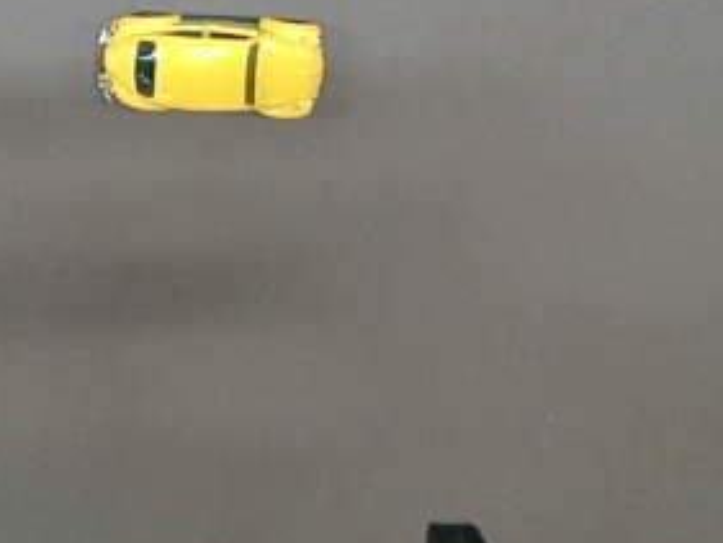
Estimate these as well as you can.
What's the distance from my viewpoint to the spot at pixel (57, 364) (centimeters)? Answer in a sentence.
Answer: The range from the camera to the spot at pixel (57, 364) is 52.6 cm.
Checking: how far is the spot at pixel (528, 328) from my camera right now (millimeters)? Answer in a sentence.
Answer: In camera coordinates, the spot at pixel (528, 328) has a depth of 574 mm.
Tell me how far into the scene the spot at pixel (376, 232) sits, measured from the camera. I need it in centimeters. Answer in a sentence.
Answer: Looking through the camera, the spot at pixel (376, 232) is about 53.5 cm away.
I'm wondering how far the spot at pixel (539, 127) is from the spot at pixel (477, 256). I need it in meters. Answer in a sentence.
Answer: distance from the spot at pixel (477, 256) to the spot at pixel (539, 127) is roughly 0.075 m
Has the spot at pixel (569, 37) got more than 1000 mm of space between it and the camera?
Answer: No.
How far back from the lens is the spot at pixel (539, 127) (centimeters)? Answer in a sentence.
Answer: The camera is separated from the spot at pixel (539, 127) by 53.1 cm.
